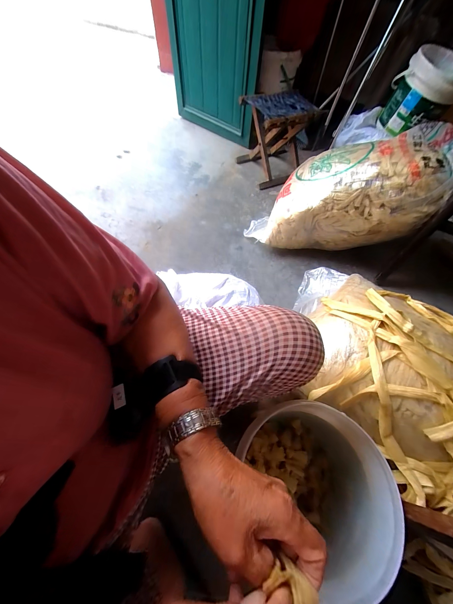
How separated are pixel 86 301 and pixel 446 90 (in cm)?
166.0

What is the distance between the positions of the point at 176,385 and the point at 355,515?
469 millimetres

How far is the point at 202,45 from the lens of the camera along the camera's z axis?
1.007 m

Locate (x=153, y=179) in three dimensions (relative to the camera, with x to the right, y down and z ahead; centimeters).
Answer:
(-37.2, -62.6, 120.0)

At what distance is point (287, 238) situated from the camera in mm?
891

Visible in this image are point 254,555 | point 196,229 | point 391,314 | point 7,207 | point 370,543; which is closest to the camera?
point 7,207

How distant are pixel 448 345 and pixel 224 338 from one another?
55.4 cm

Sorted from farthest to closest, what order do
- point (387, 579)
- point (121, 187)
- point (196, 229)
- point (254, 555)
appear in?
point (121, 187)
point (196, 229)
point (387, 579)
point (254, 555)

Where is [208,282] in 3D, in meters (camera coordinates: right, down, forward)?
(-0.055, -0.062, 0.753)

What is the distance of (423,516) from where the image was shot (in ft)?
1.101

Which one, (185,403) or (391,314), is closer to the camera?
(185,403)

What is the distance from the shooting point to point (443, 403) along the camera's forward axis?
0.443 m

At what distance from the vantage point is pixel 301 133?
4.215 feet

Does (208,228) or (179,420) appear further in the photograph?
(208,228)

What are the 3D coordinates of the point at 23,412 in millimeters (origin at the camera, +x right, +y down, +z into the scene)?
(-130, 71, 153)

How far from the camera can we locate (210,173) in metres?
1.261

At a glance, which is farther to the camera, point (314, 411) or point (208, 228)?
point (208, 228)

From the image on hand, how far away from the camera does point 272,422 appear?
2.067 ft

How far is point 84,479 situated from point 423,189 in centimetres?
95.3

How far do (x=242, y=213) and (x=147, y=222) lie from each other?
429 mm

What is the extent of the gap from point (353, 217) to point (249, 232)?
39.4 cm

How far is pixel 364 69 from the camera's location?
3.968ft

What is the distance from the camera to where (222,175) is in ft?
4.114
